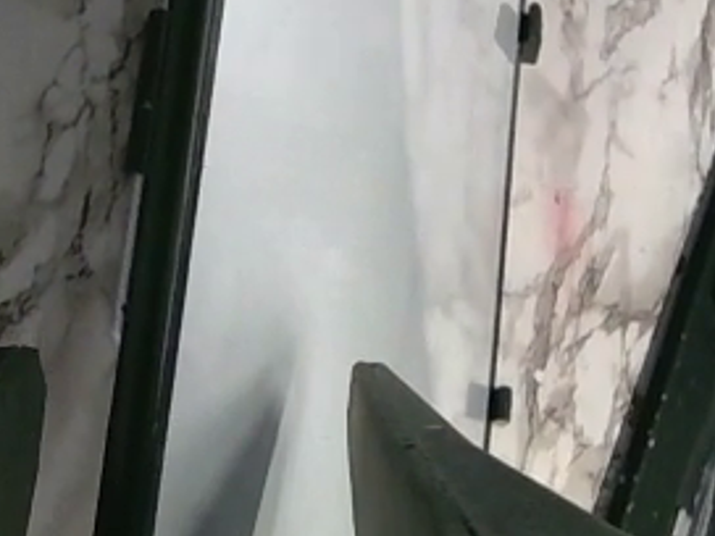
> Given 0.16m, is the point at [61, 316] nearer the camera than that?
no
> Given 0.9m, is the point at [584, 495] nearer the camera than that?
yes
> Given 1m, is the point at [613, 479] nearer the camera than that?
yes
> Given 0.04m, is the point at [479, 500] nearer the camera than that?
no
